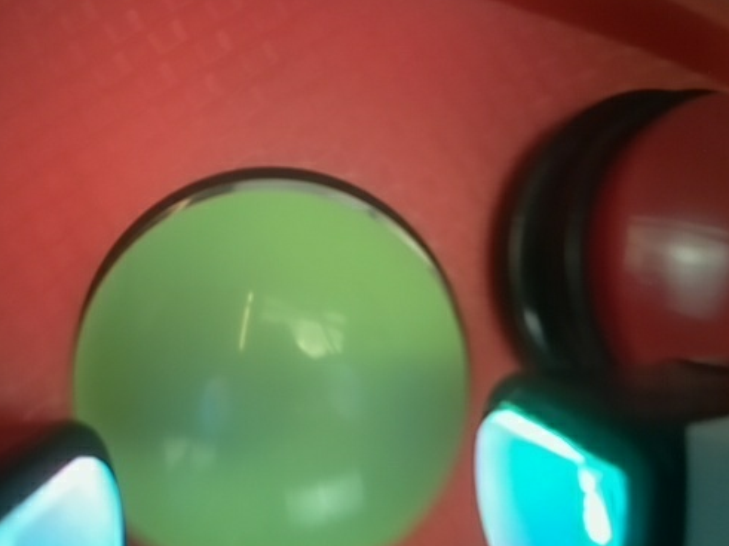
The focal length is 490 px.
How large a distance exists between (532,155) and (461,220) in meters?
0.025

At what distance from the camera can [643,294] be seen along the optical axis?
9.5 cm

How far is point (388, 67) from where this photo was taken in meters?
0.120

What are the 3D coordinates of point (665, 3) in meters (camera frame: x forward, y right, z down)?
(0.123, 0.076, -0.067)

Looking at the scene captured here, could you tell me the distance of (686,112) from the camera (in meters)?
0.099

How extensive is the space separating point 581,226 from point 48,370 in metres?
0.120

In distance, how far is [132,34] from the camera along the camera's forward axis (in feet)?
0.355

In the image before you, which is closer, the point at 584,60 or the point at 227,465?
the point at 227,465

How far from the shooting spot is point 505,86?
0.125 metres

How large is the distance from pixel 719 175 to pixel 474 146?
0.051 meters

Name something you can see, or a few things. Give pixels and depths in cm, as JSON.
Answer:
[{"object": "green button", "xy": [269, 395], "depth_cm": 8.1}]

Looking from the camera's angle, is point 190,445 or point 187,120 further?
point 187,120

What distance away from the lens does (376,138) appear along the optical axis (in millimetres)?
119

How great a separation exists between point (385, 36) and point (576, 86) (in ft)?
0.167

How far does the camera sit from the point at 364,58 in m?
0.119

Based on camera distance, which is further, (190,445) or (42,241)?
(42,241)

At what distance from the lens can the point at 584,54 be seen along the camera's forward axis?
5.10 inches

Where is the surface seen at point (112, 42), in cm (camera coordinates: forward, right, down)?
(10.7, -5.9, -5.5)
